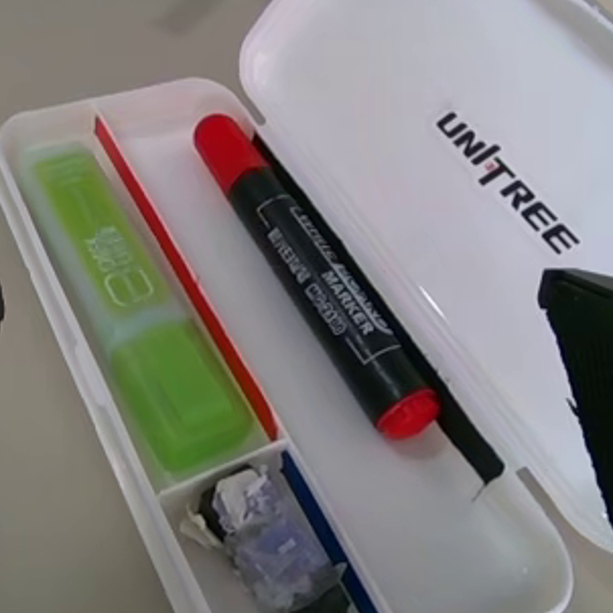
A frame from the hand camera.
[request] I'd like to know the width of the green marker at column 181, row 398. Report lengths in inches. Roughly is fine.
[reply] 1 inch.
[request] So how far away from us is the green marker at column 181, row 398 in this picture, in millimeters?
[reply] 210 millimeters.
